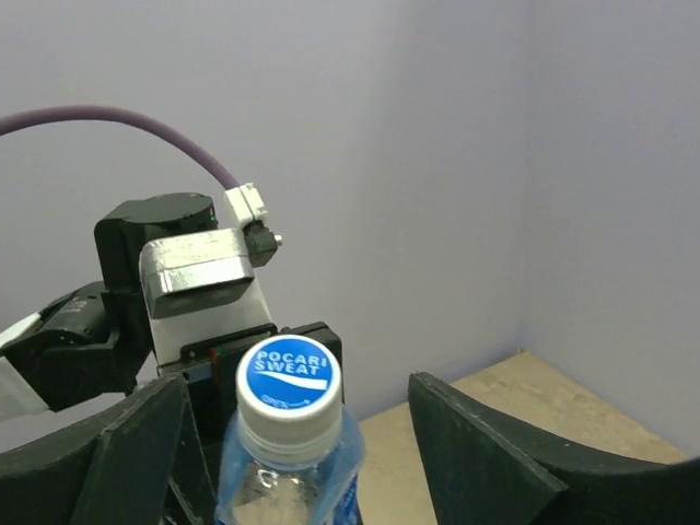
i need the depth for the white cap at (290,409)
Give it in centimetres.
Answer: Approximately 13.1 cm.
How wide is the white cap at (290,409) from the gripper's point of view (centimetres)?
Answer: 2.9 cm wide.
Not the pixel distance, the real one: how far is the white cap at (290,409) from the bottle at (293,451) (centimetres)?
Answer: They're about 1.6 cm apart.
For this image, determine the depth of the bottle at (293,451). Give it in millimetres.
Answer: I'd say 139 mm.
